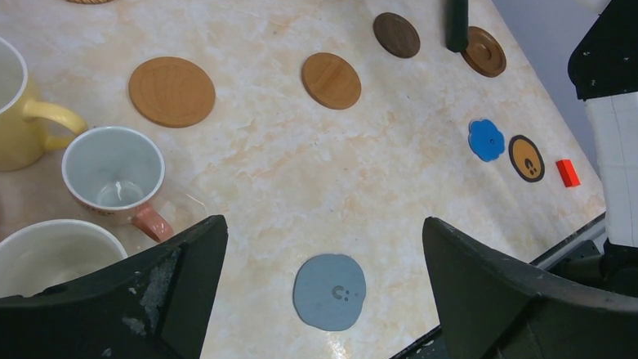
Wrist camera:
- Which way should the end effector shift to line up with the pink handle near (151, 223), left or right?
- left
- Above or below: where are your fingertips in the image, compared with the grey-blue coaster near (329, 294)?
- above
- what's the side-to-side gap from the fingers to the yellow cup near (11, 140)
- 9.2 inches left
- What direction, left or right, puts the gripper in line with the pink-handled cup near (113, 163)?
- left
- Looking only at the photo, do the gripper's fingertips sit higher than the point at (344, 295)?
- yes
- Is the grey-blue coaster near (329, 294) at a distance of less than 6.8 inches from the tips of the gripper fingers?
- no
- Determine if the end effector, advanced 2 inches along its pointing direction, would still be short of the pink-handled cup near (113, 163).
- yes
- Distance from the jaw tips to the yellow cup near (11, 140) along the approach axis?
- ~4.3 inches
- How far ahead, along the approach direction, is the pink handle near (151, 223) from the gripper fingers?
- ~2.8 inches
